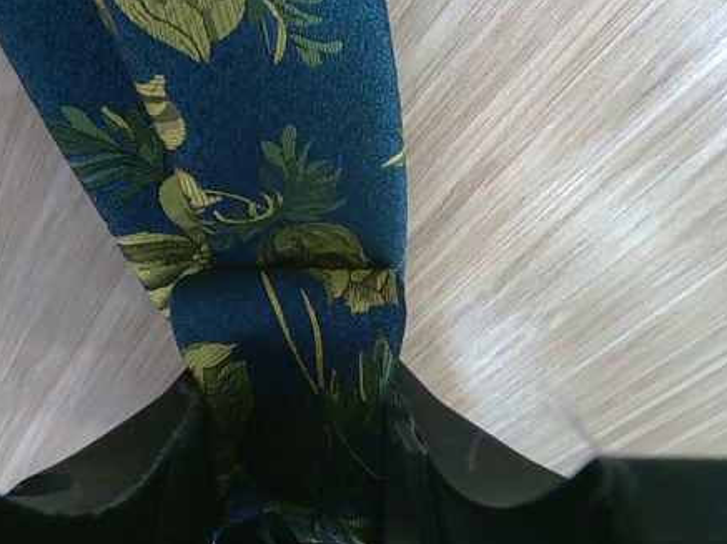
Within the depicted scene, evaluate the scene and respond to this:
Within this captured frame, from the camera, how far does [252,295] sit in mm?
105

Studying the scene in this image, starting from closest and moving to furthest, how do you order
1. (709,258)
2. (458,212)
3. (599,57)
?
(599,57), (458,212), (709,258)

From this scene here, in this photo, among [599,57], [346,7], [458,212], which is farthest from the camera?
[458,212]

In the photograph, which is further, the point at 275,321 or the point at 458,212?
the point at 458,212

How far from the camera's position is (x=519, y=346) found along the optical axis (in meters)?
0.17

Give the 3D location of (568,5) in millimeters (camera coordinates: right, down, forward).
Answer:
(30, -39, 96)

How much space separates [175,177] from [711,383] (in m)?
0.17

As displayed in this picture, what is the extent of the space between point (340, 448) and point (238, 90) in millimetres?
64

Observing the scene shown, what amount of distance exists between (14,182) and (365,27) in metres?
0.07

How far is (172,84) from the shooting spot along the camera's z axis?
0.08 m

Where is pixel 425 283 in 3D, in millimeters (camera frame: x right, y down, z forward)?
(13, 2, 143)

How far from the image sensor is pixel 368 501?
105 millimetres

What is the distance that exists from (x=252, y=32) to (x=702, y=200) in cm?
10.0

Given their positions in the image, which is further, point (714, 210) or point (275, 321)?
point (714, 210)

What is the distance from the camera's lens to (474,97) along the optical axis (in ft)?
0.35

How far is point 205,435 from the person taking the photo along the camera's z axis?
9.4cm

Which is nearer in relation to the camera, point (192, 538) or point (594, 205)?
point (192, 538)

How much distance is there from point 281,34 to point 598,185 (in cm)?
7.4

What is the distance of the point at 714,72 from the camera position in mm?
109

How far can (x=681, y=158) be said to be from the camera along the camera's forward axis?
124 mm

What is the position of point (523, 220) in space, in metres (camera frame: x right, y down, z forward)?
(0.031, -0.010, 0.132)

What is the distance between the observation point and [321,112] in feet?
0.28

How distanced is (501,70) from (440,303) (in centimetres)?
6.1
